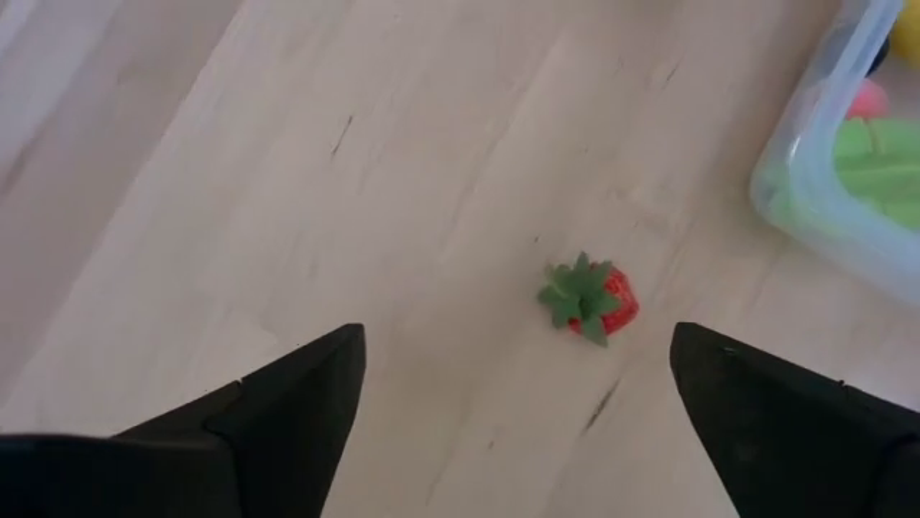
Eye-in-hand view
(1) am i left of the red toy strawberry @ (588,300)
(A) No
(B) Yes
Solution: (B) Yes
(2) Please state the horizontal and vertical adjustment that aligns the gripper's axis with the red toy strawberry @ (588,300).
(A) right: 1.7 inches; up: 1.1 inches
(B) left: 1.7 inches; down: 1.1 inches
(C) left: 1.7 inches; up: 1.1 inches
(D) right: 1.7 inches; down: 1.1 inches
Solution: (D) right: 1.7 inches; down: 1.1 inches
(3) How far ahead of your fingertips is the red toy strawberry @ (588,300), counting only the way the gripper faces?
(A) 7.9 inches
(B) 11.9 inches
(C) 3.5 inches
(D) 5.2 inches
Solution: (C) 3.5 inches
